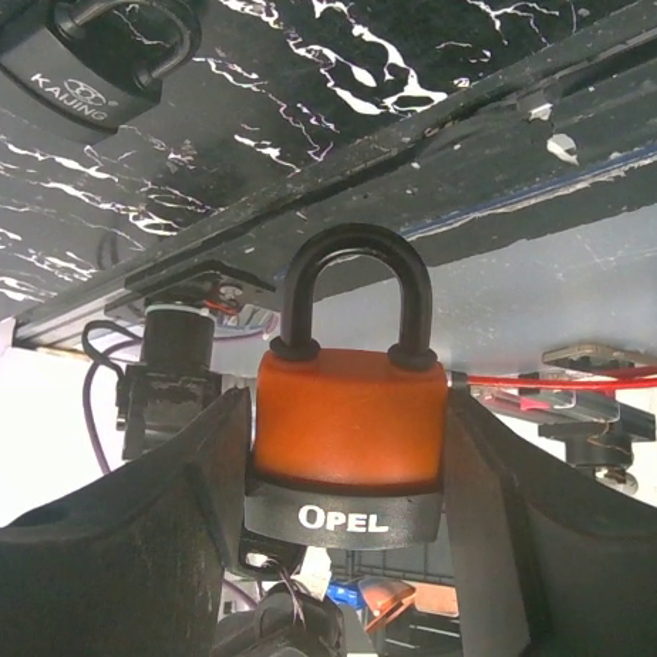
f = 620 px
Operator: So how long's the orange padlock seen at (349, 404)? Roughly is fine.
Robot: 72 mm
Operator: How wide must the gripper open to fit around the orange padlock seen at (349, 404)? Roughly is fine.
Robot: 42 mm
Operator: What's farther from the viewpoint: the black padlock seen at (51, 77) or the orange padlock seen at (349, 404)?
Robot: the black padlock
